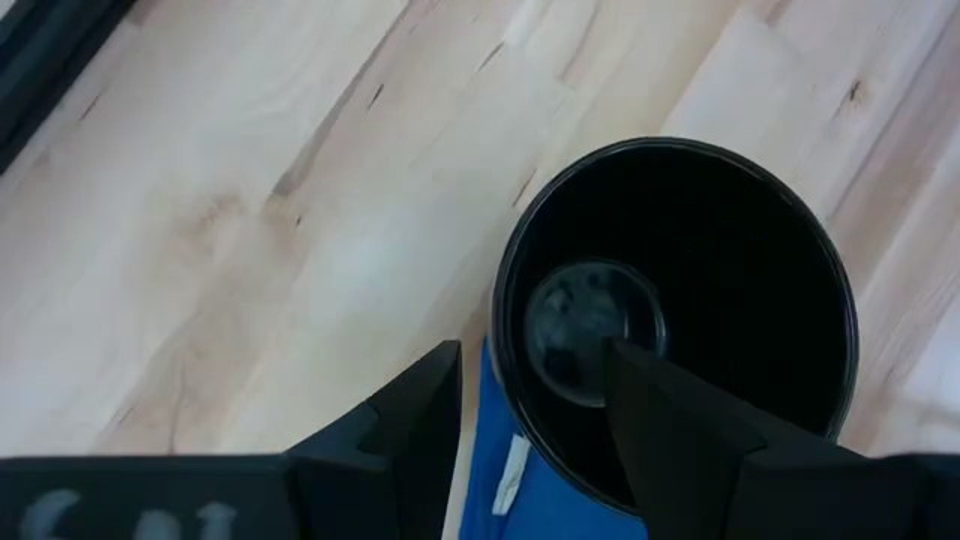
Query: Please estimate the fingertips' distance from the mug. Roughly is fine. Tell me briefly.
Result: Close to 5 in.
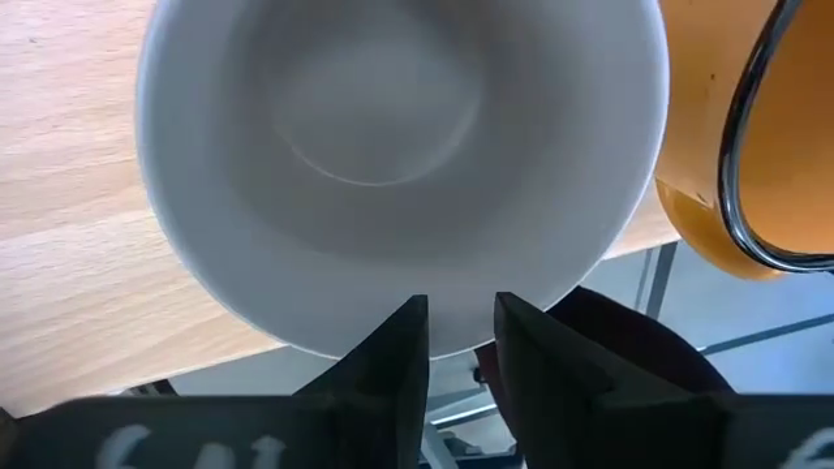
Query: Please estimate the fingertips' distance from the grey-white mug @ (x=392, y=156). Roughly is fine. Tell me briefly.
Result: Close to 3 in.
